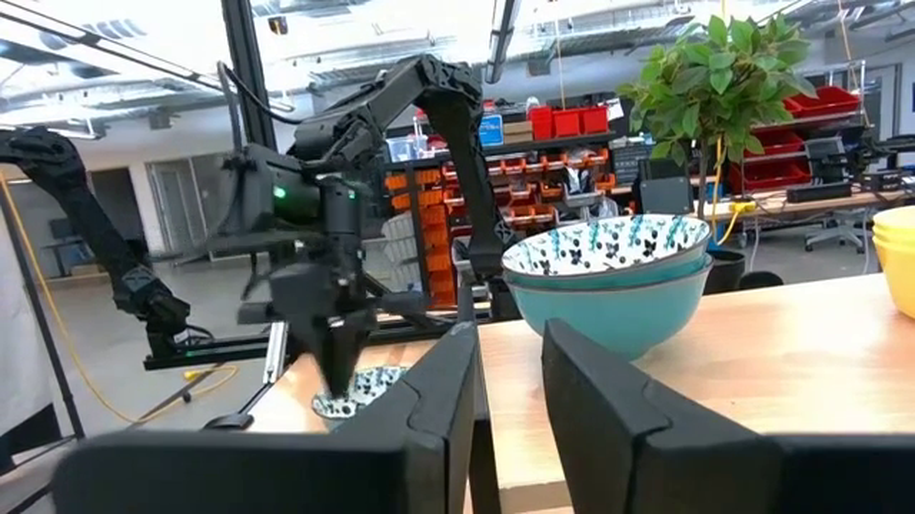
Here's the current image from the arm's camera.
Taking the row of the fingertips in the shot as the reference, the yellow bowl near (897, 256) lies above it.
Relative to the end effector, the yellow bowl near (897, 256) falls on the right.
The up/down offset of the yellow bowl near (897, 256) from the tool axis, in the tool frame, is 0.035 metres down.
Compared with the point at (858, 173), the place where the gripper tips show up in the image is lower.
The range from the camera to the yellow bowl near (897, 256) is 0.267 metres.
